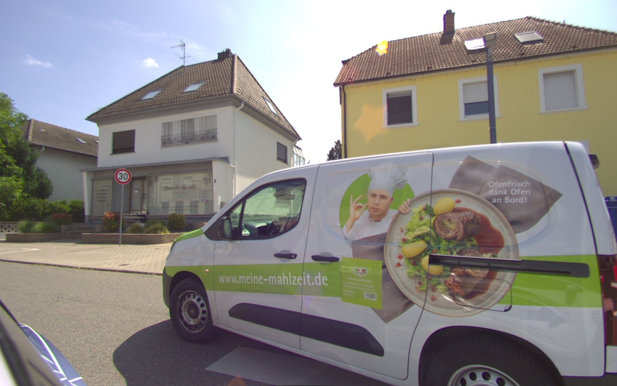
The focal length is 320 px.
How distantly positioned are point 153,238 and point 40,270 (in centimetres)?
460

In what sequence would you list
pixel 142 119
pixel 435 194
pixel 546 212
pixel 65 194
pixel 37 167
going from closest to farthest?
pixel 546 212
pixel 435 194
pixel 142 119
pixel 37 167
pixel 65 194

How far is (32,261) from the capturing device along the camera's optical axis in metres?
8.94

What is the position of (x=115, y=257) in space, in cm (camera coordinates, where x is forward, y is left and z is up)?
(952, 558, -190)

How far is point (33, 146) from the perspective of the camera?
74.4ft

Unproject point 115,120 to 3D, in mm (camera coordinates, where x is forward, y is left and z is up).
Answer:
(20371, 11944, 4384)

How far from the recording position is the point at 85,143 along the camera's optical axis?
95.7 ft

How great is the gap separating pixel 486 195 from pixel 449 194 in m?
0.20

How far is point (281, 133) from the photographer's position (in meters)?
23.6

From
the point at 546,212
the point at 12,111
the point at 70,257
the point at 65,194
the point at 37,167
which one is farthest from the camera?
the point at 65,194

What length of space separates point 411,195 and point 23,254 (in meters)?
13.2

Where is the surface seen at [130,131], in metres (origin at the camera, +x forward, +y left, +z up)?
(20.10, 10.84, 3.71)

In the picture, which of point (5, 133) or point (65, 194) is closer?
point (5, 133)

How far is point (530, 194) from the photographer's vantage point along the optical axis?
1717 millimetres

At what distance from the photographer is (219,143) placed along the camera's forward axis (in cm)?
1769

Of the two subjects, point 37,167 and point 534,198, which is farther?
point 37,167

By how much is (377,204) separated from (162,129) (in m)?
19.7

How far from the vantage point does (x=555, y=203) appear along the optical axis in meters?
1.64

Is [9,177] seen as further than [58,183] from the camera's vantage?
No

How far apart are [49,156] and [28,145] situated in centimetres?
251

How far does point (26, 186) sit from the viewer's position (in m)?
21.6

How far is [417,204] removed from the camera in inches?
81.6

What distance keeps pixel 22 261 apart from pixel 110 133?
13.8m
